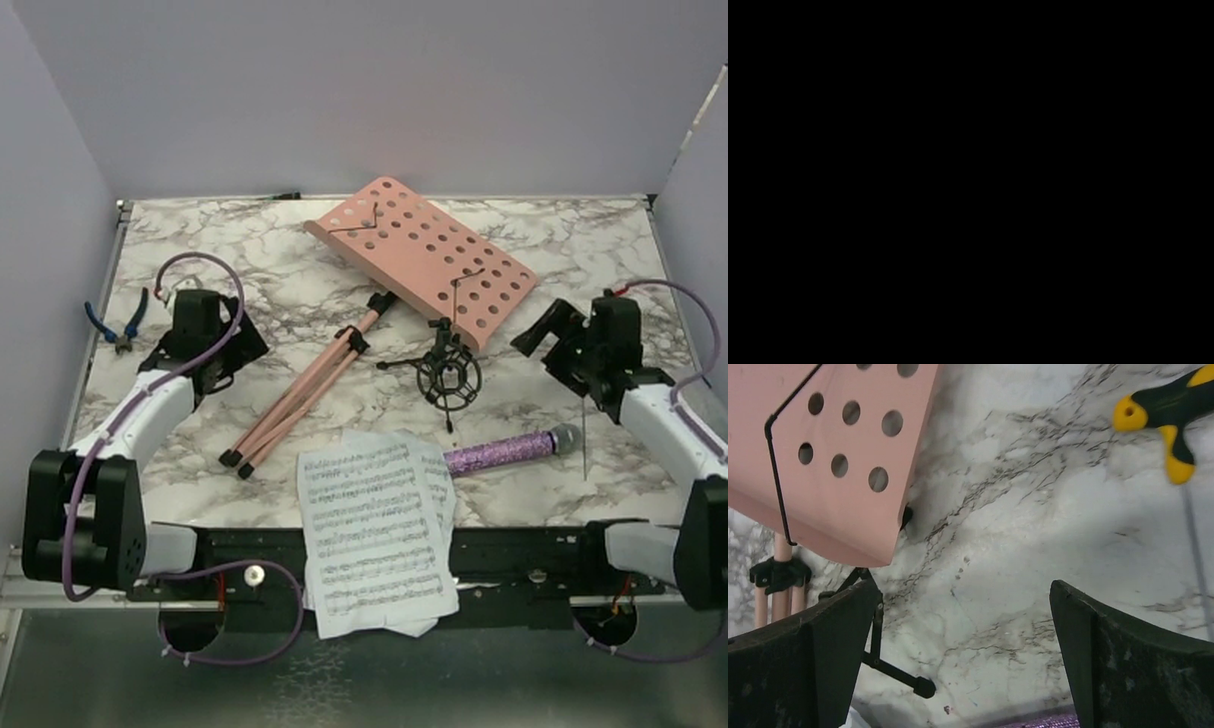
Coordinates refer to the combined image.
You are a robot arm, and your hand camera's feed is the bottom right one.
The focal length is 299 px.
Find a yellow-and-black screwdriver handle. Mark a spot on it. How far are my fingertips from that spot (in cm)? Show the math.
Where the fingertips would meet: at (961, 587), depth ≈ 14.9 cm
Yellow-and-black screwdriver handle: at (1168, 417), depth ≈ 15.6 cm
Ahead = object depth - fingertip depth = 15.6 - 14.9 = 0.7 cm
Right of the fingertips ≈ 11.0 cm
Down from the fingertips ≈ -8.9 cm
Distance = √(ahead² + right² + down²) = √(0.7² + 11.0² + (-8.9)²) = 14.2 cm
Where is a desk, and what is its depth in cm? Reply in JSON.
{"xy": [826, 455], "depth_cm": 24.9}
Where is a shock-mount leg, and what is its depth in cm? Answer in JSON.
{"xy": [891, 673], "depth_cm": 27.2}
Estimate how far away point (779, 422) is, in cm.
26.9
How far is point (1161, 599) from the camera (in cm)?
18.2
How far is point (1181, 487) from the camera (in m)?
0.168
